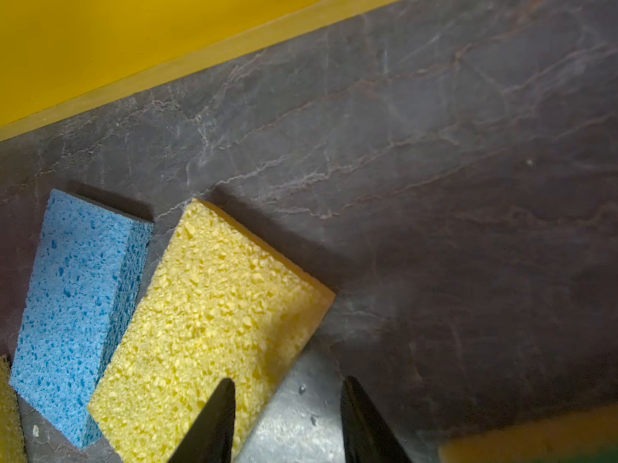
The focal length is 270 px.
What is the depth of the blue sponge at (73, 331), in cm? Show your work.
True size ≈ 12.1 cm
Edges: (52, 424), (102, 206)
Apparent size = √((102 - 52)² + (424 - 206)²) = 224 px
Depth = focal length · true size / apparent size = 270 · 12.1 / 224 = 14.6 cm
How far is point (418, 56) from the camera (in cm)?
10.8
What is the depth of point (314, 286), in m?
0.105
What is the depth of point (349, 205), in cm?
11.5
